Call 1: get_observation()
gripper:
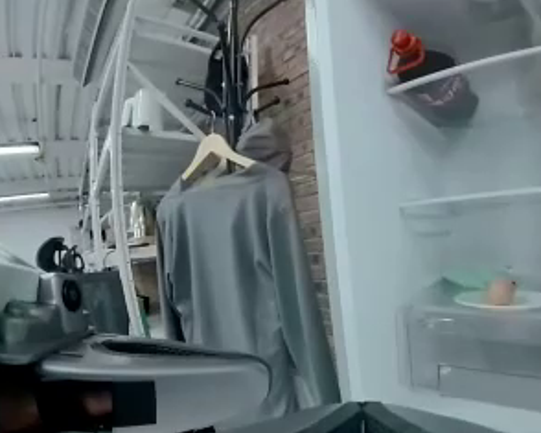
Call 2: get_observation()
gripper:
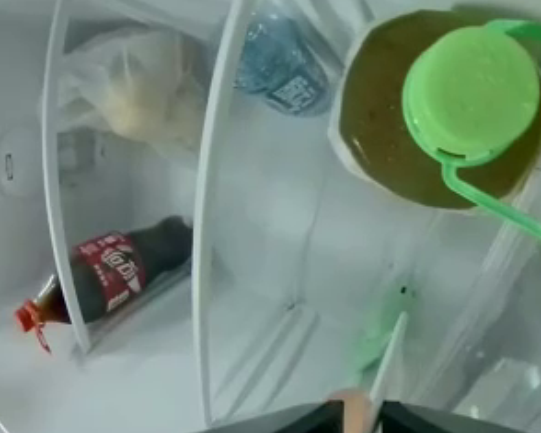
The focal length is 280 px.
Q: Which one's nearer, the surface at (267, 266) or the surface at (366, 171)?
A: surface at (366, 171)
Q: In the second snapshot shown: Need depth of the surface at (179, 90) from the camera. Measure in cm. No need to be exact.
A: 40
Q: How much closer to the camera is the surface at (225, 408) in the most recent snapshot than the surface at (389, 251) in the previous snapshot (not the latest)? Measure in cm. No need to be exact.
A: 10
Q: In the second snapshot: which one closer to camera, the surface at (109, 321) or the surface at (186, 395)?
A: surface at (186, 395)
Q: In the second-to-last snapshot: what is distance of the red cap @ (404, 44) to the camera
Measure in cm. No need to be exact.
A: 38
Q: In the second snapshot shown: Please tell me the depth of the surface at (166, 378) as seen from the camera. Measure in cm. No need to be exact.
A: 33
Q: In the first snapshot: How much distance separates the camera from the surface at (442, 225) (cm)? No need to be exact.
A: 54
